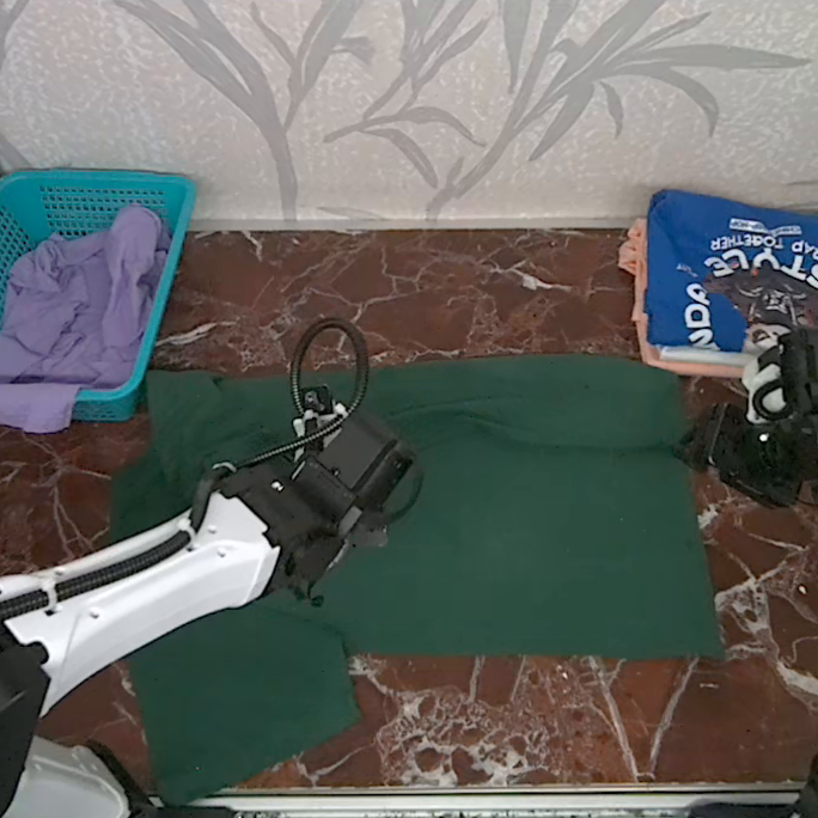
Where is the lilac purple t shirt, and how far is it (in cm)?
(78, 312), 112.2 cm
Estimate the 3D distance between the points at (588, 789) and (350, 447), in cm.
40.2
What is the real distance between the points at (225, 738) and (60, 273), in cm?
63.3
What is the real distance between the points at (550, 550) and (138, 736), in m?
0.448
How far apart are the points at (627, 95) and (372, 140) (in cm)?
33.5
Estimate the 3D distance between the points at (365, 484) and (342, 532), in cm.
4.0
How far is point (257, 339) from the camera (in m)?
1.123
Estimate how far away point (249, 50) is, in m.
1.068
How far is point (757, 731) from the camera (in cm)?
82.3
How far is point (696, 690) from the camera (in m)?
0.846
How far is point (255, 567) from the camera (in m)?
0.573
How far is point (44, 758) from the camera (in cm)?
54.2
